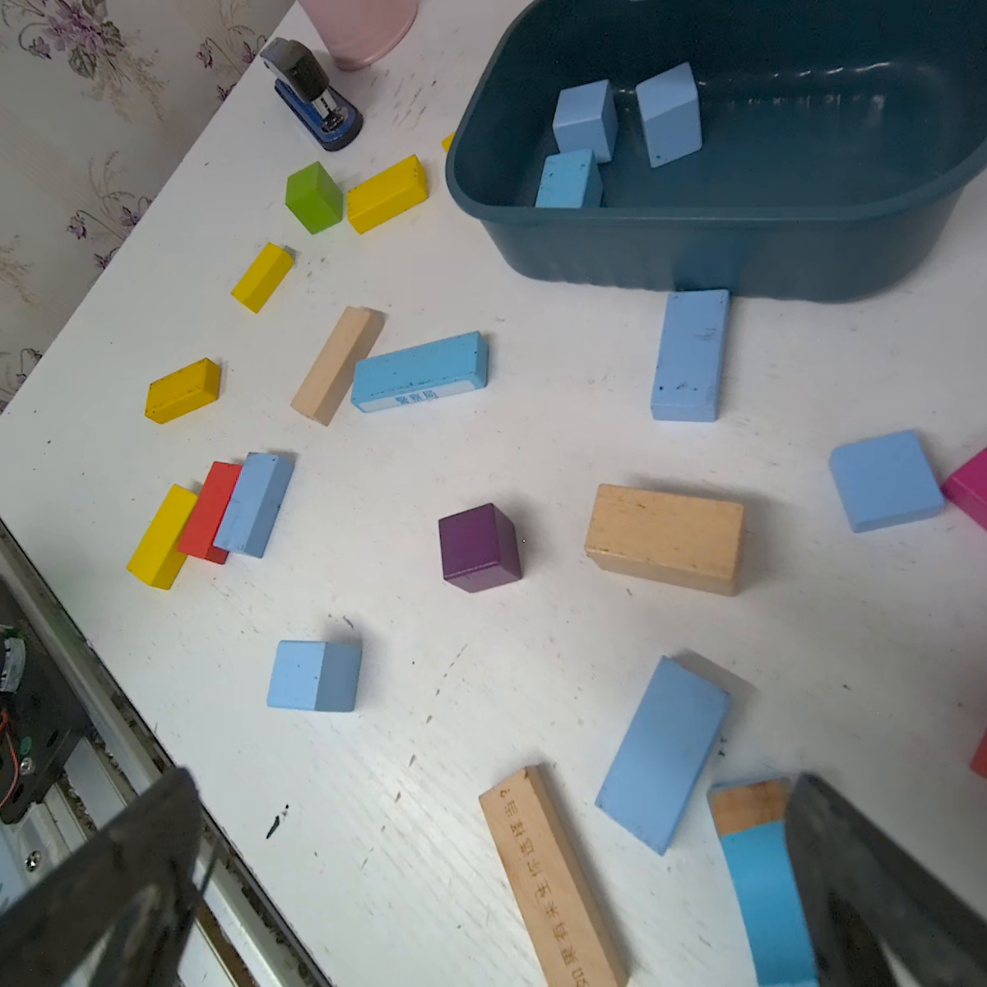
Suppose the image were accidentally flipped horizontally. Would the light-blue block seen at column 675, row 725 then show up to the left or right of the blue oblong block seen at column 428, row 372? left
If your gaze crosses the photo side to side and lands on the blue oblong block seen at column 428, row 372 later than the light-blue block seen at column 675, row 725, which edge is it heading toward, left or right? left
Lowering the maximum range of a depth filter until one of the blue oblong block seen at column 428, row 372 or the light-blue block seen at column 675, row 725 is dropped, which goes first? the blue oblong block
